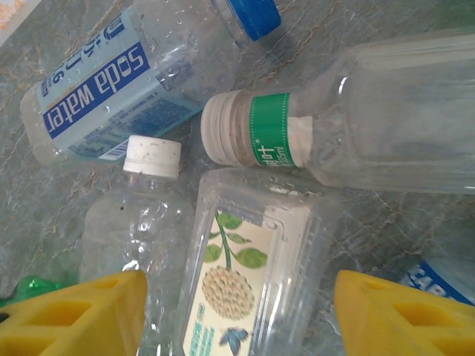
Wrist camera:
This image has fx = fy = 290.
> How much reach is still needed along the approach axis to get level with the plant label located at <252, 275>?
1.5 centimeters
